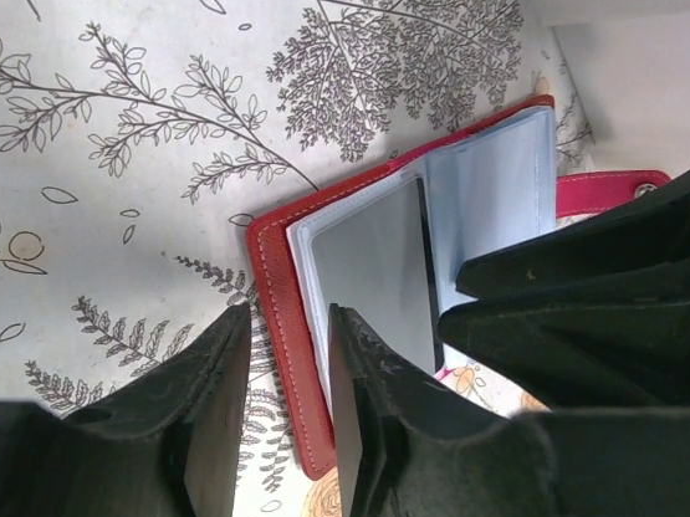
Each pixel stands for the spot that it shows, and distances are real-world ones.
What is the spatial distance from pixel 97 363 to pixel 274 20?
0.106 meters

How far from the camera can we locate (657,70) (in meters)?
0.230

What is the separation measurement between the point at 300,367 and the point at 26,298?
0.285 ft

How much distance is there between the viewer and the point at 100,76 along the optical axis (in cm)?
12.1

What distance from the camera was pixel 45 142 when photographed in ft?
0.384

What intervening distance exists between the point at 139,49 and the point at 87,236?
0.048m

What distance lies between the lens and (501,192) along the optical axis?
0.736 ft

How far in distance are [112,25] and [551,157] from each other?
186 mm

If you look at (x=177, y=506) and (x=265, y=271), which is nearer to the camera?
(x=177, y=506)

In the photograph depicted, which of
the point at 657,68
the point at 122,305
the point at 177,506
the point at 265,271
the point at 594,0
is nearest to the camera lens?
the point at 177,506

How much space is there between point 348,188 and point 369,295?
3.9 centimetres

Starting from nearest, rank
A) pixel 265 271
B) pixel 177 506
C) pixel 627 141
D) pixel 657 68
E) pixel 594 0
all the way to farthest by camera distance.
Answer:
1. pixel 177 506
2. pixel 265 271
3. pixel 594 0
4. pixel 657 68
5. pixel 627 141

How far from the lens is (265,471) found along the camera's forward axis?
189 millimetres

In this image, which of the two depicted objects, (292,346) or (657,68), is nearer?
(292,346)

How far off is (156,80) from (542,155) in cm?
16.9

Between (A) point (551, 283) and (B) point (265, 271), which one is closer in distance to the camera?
(B) point (265, 271)

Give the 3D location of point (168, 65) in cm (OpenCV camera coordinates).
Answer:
(-4.5, -4.9, 13.1)

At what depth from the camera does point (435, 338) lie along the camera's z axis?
221 millimetres

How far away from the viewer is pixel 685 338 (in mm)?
148

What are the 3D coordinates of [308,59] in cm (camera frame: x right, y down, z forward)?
(-1.1, -5.9, 15.8)

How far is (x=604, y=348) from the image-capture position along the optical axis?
16.2cm

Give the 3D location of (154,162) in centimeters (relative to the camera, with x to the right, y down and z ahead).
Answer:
(-5.0, -2.5, 13.5)

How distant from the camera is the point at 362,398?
0.083 metres
